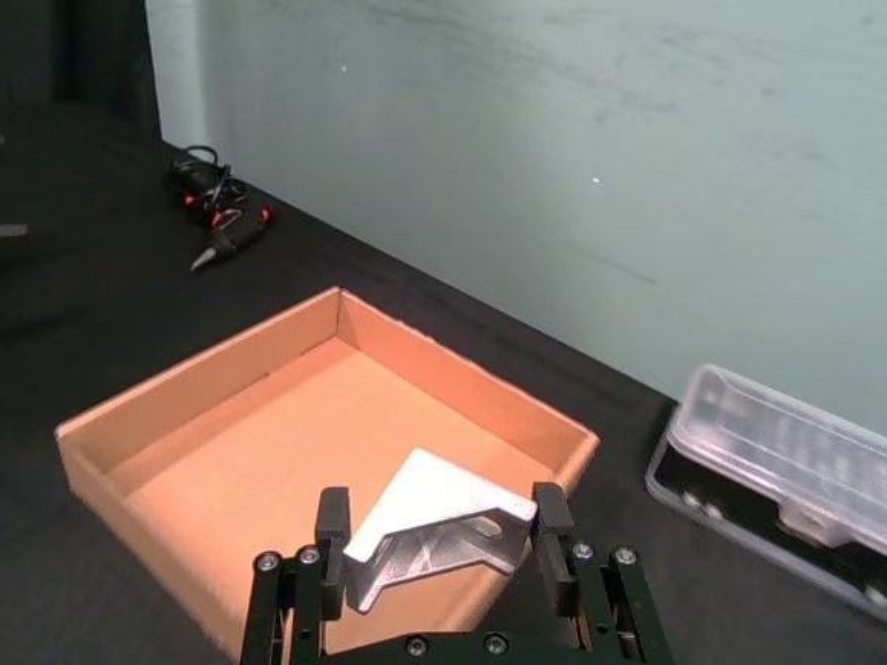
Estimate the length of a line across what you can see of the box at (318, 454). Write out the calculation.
Real span: about 21.5 cm
Edges: (132, 548), (485, 371)
Span in pixels = sqrt((485 - 132)^2 + (548 - 371)^2) = 395 px
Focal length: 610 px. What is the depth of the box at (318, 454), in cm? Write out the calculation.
Depth = focal length * real span / span in pixels = 610 * 21.5 / 395 = 33.2 cm
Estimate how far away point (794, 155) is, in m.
0.564
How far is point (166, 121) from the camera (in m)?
1.075
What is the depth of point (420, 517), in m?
0.148
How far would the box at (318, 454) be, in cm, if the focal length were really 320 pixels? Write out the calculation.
Depth = focal length * real span / span in pixels = 320 * 21.5 / 395 = 17.4 cm
